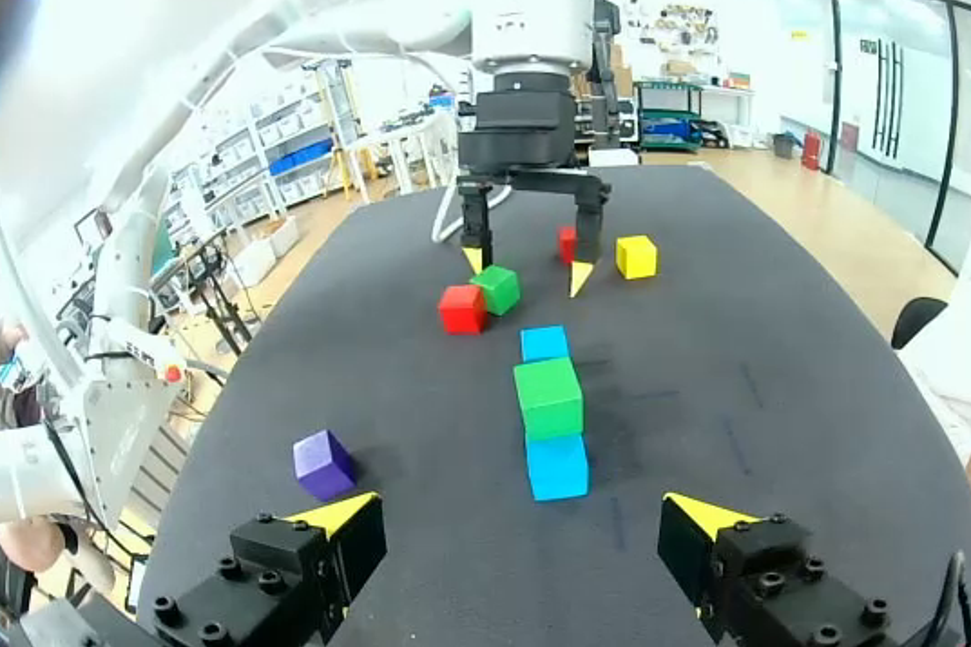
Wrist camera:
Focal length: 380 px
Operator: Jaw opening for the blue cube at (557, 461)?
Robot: 2.9 cm.
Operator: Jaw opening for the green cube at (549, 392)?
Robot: 2.8 cm.
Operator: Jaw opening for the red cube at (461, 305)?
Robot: 3.7 cm.
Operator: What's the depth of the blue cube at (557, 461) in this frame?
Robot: 19.0 cm.
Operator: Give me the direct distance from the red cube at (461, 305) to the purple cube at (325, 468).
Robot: 16.4 cm.
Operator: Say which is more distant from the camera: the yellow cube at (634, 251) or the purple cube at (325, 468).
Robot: The yellow cube.
